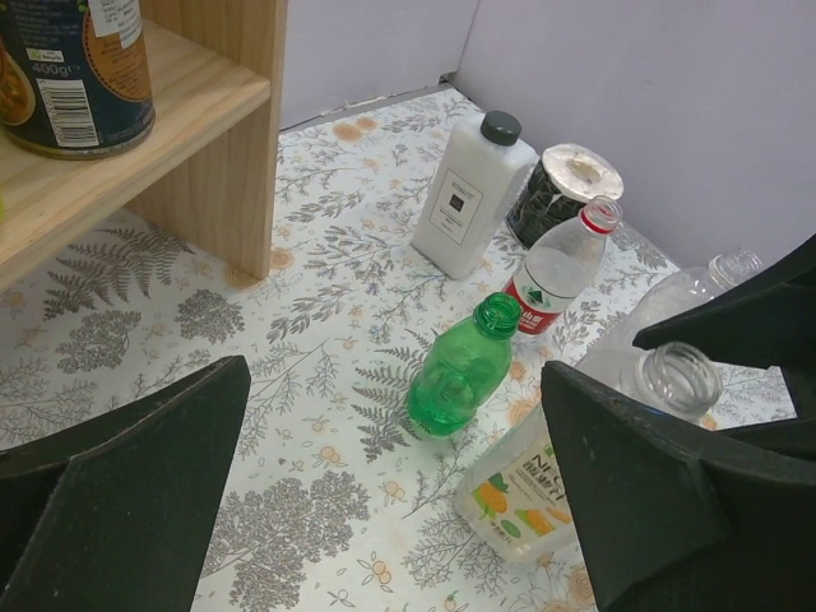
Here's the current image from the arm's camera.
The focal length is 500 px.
[request] Tell me if the small green bottle would slide into a 0.04 meters opening without touching the sides. Answer in JSON.
[reply] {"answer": false}
[request] which one closer to camera, the small green bottle or the tin can located at (74, 77)? Answer in JSON.
[reply] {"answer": "tin can"}
